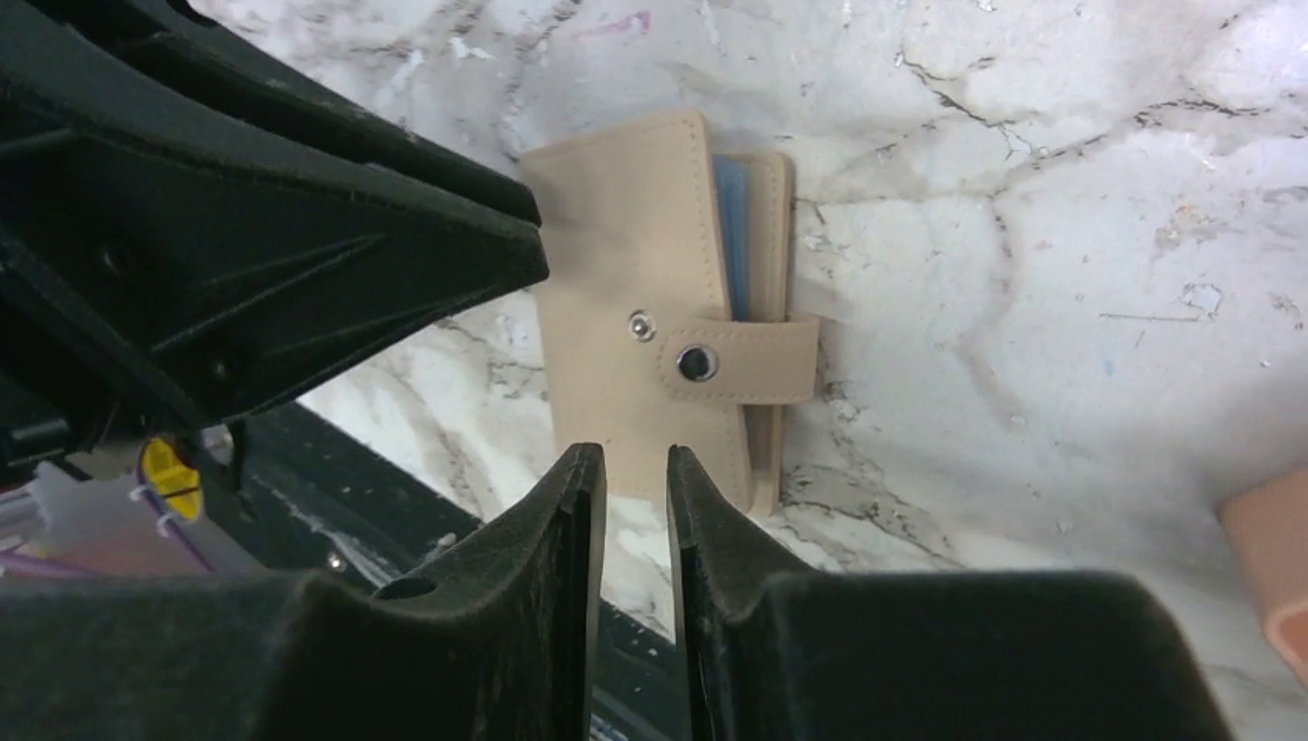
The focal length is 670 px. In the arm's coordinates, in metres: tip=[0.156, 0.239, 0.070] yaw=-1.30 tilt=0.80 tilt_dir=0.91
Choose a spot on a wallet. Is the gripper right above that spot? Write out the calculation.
Wallet: pixel (670, 374)
Where the gripper would land: (707, 416)
Error right in the picture ≈ -0.006 m
Error up in the picture ≈ 0.013 m
Picture right, in the arm's axes = (cos(yaw), sin(yaw)) = (cos(-1.30), sin(-1.30)) = (0.267, -0.964)
Picture up, in the arm's axes = (-sin(yaw), cos(yaw)) = (0.964, 0.267)
Move = error right × picture right + error up × picture up = -0.006 × (0.267, -0.964) + 0.013 × (0.964, 0.267) = (0.011, 0.009) m
New position = tip + move = (0.156, 0.239) + (0.011, 0.009) = (0.167, 0.248) m
Distance to move = √(0.011² + 0.009²) = 0.014 m
Lined up (within 0.02 m)? 0.014 < 0.02, so yes
